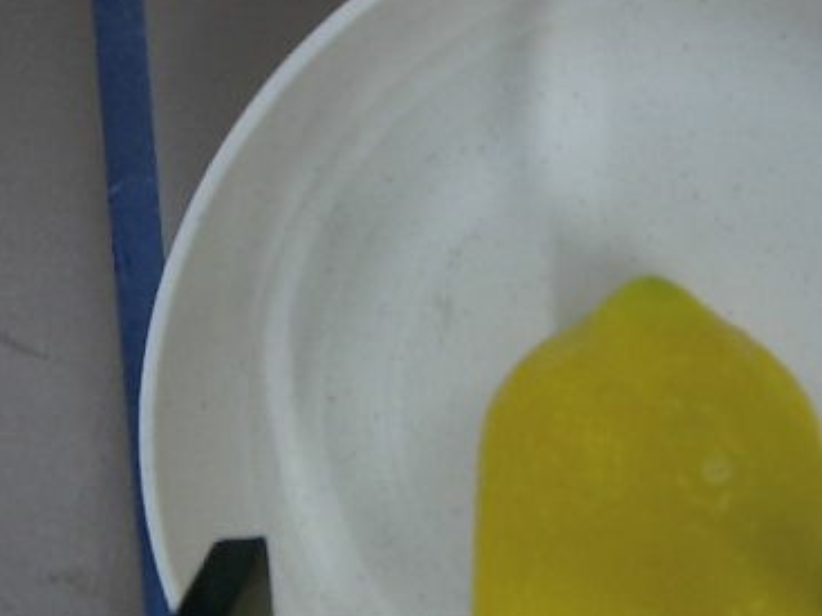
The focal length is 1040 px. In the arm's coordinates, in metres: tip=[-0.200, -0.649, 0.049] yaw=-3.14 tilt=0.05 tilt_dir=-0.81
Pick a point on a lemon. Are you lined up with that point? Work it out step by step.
Lemon: at (657, 523)
Going straight down, the gripper lands at: (580, 556)
Gap right in the picture ≈ 0.010 m
Gap up in the picture ≈ 0.012 m
Picture right, in the arm's axes = (cos(yaw), sin(yaw)) = (cos(-3.14), sin(-3.14)) = (-1.000, -0.002)
Picture up, in the arm's axes = (-sin(yaw), cos(yaw)) = (0.002, -1.000)
Move = gap right × picture right + gap up × picture up = 0.010 × (-1.000, -0.002) + 0.012 × (0.002, -1.000) = (-0.010, -0.012) m
Goal = tip + move = (-0.200, -0.649) + (-0.010, -0.012) = (-0.210, -0.661) m
Length of the move = √((-0.010)² + (-0.012)²) = 0.016 m
Lined up (within 0.02 m)? 0.016 < 0.02, so yes
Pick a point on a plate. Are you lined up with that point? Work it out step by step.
Plate: at (809, 97)
Going straight down, the gripper lands at: (580, 556)
Gap right in the picture ≈ 0.044 m
Gap up in the picture ≈ 0.070 m
Picture right, in the arm's axes = (cos(yaw), sin(yaw)) = (cos(-3.14), sin(-3.14)) = (-1.000, -0.002)
Picture up, in the arm's axes = (-sin(yaw), cos(yaw)) = (0.002, -1.000)
Move = gap right × picture right + gap up × picture up = 0.044 × (-1.000, -0.002) + 0.070 × (0.002, -1.000) = (-0.044, -0.070) m
Goal = tip + move = (-0.200, -0.649) + (-0.044, -0.070) = (-0.244, -0.719) m
Length of the move = √((-0.044)² + (-0.070)²) = 0.083 m
Lined up (within 0.02 m)? 0.083 ≥ 0.02, so no
